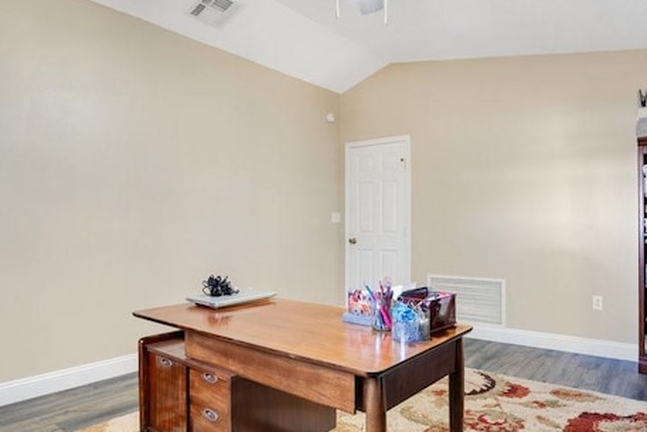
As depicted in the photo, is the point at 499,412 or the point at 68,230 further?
the point at 68,230

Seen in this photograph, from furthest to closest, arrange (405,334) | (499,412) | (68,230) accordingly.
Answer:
(68,230) > (499,412) > (405,334)

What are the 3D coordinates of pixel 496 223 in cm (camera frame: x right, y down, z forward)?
(162, 7, 426)

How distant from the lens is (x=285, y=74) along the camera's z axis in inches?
188

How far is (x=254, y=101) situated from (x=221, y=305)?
113 inches

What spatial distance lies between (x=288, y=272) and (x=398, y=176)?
1.55 m

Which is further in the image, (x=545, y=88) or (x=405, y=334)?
(x=545, y=88)

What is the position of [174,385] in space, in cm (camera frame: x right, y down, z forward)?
(-57, 66, 181)

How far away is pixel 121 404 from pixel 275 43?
10.4 ft

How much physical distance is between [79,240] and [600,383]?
3.76 meters

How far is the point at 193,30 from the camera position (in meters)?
3.90

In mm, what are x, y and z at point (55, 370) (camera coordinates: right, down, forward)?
(-1776, 1032, 3188)

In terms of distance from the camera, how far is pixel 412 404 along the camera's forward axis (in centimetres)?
277

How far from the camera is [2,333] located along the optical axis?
2985 mm

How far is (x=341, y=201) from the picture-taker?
544 cm

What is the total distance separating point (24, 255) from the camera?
10.1ft

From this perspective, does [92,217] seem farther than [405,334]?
Yes

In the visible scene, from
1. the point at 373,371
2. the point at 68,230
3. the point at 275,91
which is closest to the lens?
the point at 373,371

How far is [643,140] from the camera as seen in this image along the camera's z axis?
323 centimetres

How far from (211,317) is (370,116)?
12.3ft

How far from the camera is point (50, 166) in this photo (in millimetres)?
3194

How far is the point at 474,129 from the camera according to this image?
4.41 m

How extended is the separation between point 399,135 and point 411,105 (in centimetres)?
33
